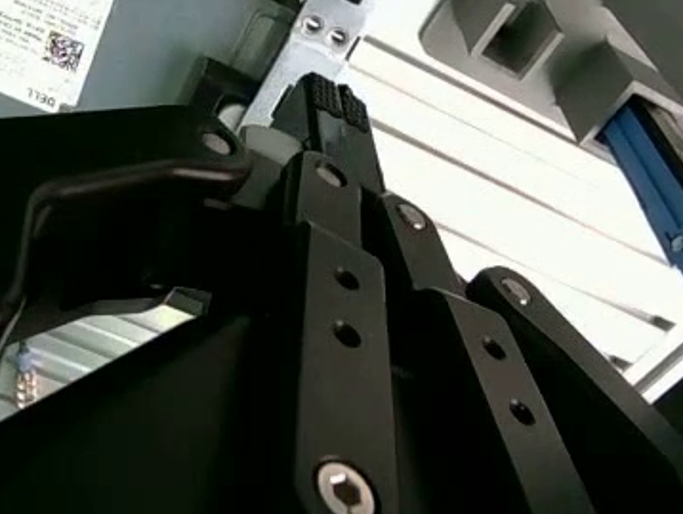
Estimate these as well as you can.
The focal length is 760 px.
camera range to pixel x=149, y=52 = 20.1cm
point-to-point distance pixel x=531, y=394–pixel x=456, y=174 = 33.3cm
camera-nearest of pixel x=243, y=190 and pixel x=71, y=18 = pixel x=243, y=190
